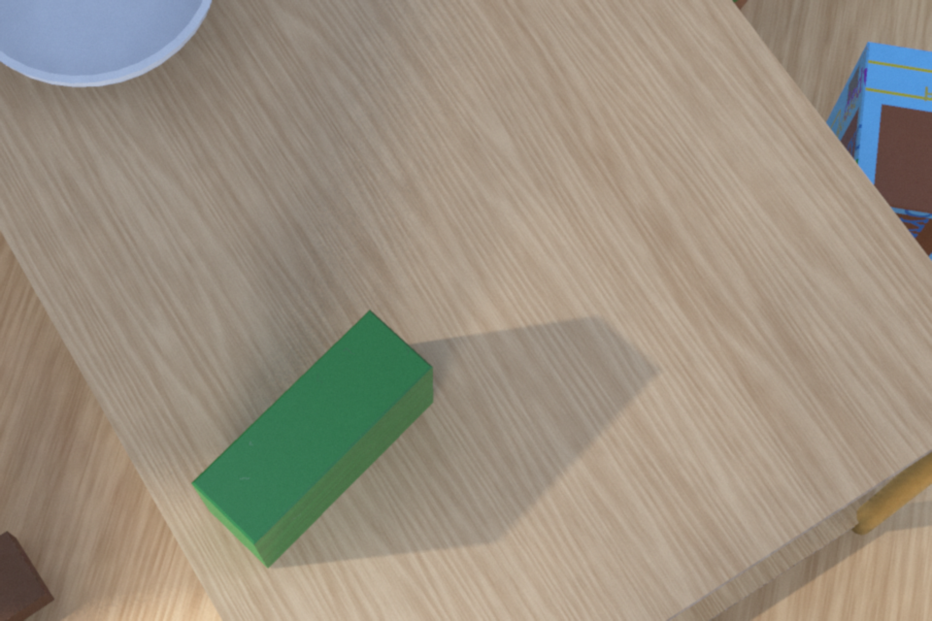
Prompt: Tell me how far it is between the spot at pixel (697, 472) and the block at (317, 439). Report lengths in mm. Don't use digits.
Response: one hundred thirty-three millimetres

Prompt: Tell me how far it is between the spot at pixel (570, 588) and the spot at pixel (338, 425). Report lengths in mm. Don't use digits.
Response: ninety-seven millimetres

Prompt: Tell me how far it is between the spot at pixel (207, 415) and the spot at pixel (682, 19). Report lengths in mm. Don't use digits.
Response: two hundred thirty millimetres

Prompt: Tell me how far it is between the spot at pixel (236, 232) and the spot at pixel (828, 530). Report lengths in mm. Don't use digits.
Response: three hundred forty-three millimetres

